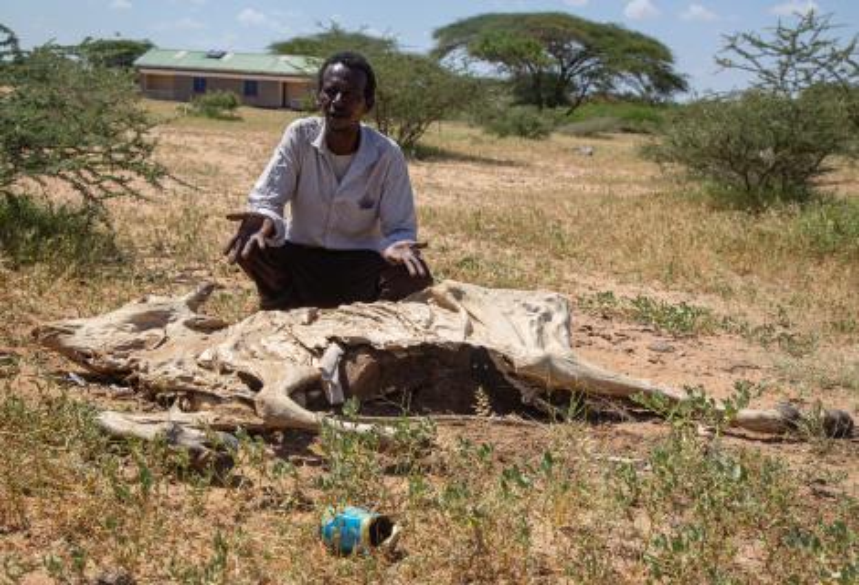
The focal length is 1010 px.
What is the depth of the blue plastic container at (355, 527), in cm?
253.9
